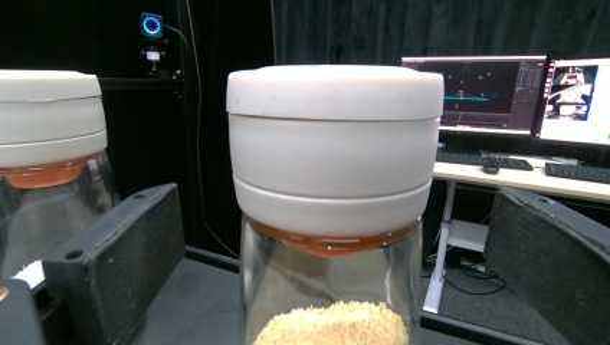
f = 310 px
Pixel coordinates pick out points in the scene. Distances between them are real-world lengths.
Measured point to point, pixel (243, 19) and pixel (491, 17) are 138 centimeters apart.
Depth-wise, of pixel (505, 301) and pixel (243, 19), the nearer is pixel (243, 19).
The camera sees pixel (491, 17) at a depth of 169 centimeters.
